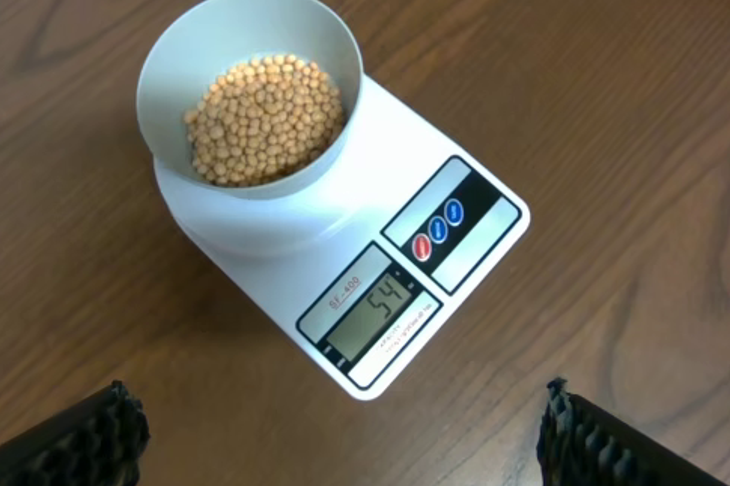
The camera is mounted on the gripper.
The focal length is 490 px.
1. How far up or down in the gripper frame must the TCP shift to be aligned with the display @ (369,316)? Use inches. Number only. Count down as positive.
3.4
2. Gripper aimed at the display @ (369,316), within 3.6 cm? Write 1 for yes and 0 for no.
0
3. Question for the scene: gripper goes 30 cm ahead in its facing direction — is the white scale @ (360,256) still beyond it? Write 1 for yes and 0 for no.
0
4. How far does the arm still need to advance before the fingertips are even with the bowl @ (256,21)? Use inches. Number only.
9.4
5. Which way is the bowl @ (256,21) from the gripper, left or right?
left
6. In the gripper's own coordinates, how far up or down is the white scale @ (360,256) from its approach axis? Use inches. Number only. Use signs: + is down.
2.3
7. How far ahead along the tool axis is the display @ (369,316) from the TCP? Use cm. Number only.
16.3
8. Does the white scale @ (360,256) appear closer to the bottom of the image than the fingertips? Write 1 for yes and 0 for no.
0
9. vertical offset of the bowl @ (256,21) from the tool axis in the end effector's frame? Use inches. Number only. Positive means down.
-2.6
